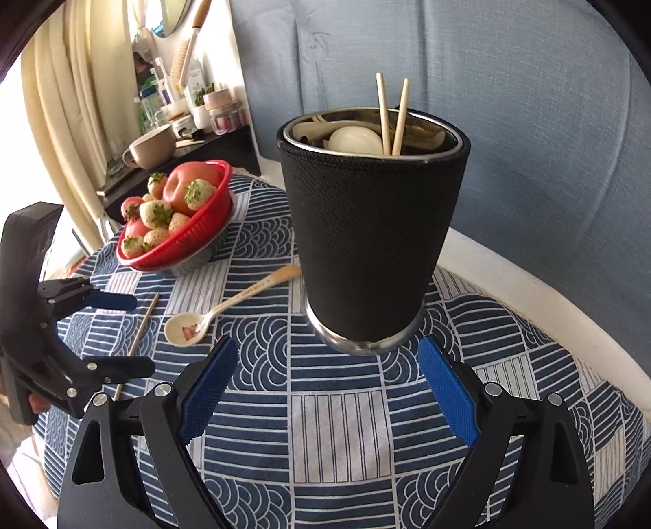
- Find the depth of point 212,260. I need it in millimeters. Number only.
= 289
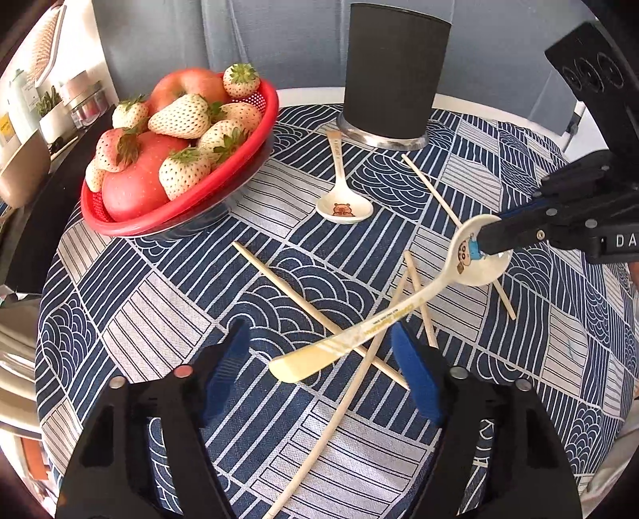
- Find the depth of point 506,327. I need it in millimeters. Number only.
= 138
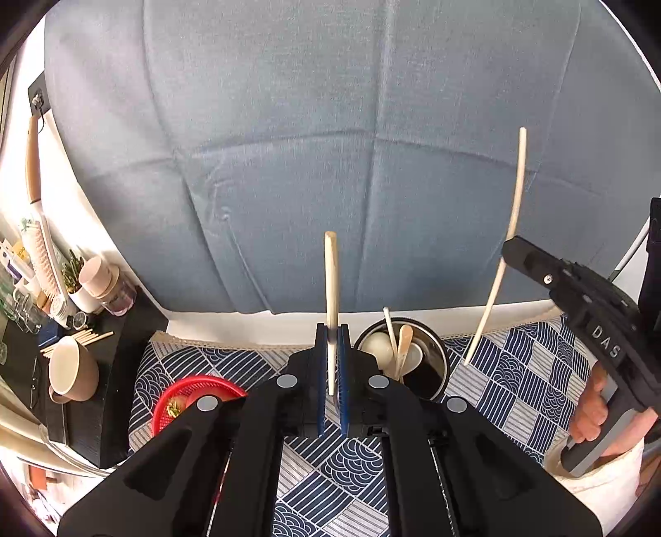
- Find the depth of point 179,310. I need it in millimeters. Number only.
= 436
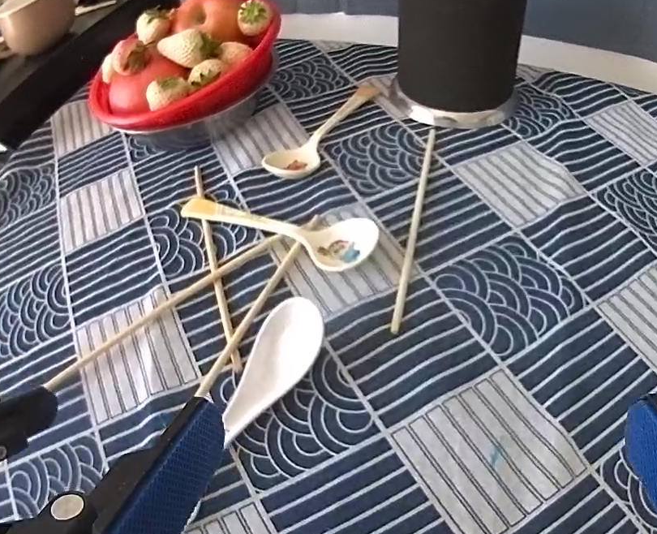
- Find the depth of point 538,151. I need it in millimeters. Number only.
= 370
